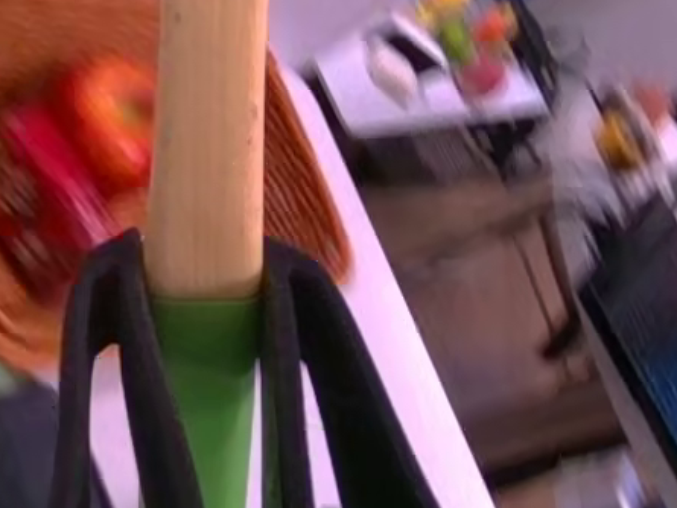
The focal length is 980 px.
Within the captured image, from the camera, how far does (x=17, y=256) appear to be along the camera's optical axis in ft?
1.586

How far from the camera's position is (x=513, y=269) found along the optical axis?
2686 mm

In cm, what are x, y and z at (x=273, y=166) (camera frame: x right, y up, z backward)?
(-4.7, 5.9, -67.4)

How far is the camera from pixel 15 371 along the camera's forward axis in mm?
474

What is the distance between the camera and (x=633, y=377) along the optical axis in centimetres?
107.0

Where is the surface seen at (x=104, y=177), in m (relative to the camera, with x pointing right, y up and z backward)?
(-0.122, 0.040, -0.503)

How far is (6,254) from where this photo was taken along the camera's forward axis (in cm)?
48.3

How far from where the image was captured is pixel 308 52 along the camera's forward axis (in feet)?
2.786

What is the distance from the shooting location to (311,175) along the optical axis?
2.207 feet

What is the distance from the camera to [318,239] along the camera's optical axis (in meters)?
0.669

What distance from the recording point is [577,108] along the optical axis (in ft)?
5.171
